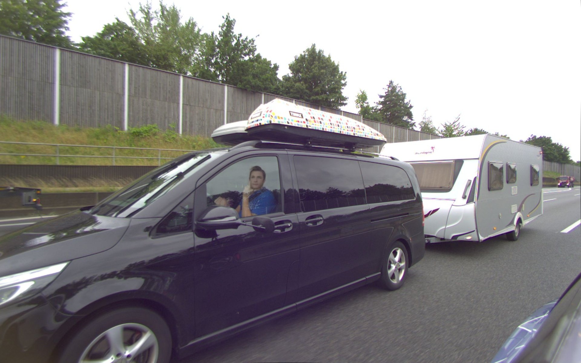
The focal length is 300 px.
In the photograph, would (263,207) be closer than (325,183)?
No

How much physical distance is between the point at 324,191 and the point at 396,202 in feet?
5.02

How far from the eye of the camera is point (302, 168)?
3477 mm

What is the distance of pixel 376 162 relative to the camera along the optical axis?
4.12 m

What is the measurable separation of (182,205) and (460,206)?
211 inches

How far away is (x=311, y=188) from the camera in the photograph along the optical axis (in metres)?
3.41

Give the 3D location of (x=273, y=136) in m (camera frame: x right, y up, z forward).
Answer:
(-0.17, 0.52, 3.91)

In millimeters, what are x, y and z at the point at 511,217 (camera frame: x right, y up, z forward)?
(5194, -888, 6936)

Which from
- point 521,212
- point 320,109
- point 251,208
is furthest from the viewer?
point 521,212

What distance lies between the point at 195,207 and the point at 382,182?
7.82 feet

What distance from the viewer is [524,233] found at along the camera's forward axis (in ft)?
27.8

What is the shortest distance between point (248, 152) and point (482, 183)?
15.0 feet

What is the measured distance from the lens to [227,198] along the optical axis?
9.05 feet

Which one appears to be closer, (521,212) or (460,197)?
(460,197)

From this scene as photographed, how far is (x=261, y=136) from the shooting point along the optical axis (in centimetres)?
412

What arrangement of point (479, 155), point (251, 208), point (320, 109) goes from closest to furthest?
point (320, 109), point (251, 208), point (479, 155)

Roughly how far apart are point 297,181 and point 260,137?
1.51m

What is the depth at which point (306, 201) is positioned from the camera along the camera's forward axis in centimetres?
333

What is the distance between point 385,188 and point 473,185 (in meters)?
3.07

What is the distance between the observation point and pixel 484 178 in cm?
584

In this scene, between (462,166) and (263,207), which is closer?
(263,207)

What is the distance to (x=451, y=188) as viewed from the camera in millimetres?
6173

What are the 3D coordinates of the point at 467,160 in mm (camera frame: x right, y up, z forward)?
(3691, 348, 6128)
